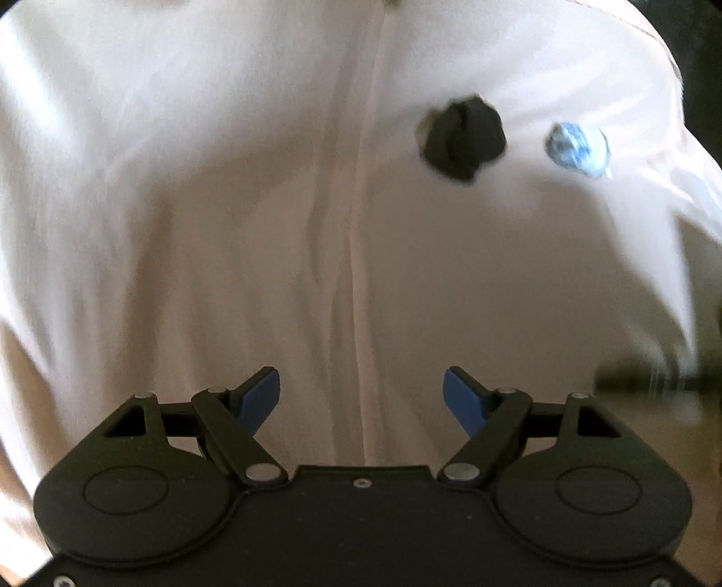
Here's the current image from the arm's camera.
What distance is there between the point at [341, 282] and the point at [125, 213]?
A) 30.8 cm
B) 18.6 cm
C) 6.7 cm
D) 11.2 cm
B
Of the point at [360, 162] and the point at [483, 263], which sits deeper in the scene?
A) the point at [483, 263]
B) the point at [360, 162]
B
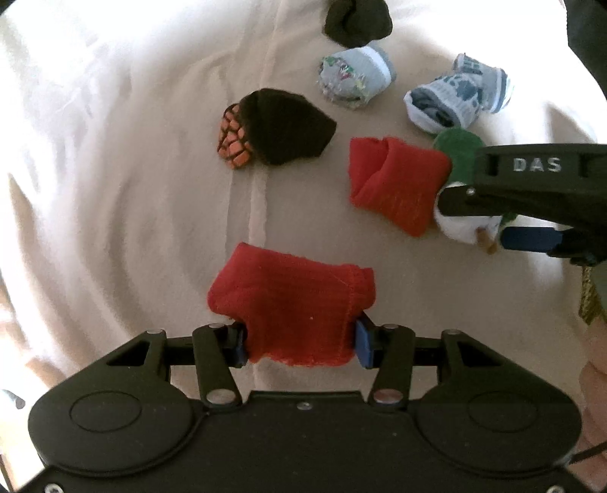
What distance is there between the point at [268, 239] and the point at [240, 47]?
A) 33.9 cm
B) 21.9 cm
B
